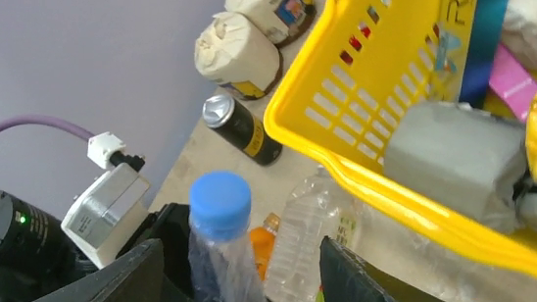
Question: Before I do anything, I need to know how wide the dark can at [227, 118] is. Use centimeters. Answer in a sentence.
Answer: To fit around the dark can at [227, 118], the fingers should spread 4.8 centimetres.

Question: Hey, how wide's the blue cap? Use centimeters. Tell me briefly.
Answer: The blue cap is roughly 3.0 centimetres across.

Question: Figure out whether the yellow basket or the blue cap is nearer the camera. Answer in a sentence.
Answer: When the blue cap and the yellow basket are compared by distance to the camera, the closer is the blue cap.

